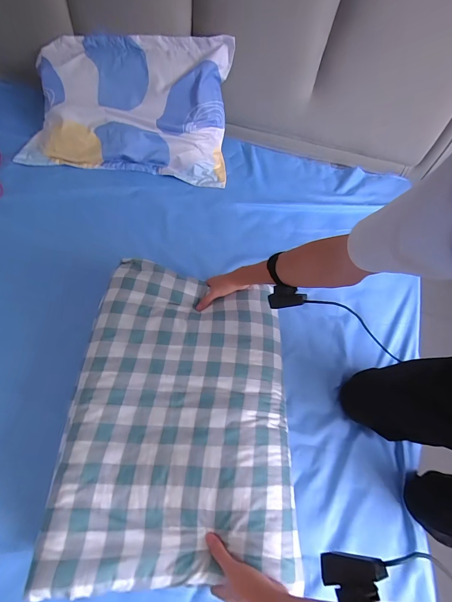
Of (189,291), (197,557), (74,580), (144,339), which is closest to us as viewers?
(74,580)

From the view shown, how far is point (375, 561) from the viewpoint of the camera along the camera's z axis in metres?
0.36

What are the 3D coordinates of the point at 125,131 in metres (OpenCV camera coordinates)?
(-0.326, -0.553, 0.930)

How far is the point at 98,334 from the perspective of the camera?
619mm

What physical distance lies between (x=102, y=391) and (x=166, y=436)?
0.14 meters

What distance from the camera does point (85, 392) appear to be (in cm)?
55.4

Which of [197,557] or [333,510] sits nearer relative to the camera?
[197,557]

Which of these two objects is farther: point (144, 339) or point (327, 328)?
point (327, 328)

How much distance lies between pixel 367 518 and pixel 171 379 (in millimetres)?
486

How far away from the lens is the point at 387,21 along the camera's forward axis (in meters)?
0.89

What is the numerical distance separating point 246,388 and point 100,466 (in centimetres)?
27.9

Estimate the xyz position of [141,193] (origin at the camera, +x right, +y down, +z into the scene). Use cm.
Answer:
(-28.3, -36.2, 97.2)

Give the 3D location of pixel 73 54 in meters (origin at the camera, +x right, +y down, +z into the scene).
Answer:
(-0.508, -0.821, 0.935)

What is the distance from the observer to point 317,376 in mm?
749

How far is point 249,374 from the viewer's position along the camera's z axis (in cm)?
59.8

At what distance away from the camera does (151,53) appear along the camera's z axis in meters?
0.89

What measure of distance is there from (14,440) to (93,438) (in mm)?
305

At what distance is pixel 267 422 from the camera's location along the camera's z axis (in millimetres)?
570

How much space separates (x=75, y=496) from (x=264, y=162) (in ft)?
3.47

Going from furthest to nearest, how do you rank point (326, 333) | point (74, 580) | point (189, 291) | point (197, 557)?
point (326, 333) → point (189, 291) → point (197, 557) → point (74, 580)

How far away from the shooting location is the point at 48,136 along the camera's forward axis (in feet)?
3.22

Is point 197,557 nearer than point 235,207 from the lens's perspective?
Yes

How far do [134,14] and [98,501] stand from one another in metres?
1.45
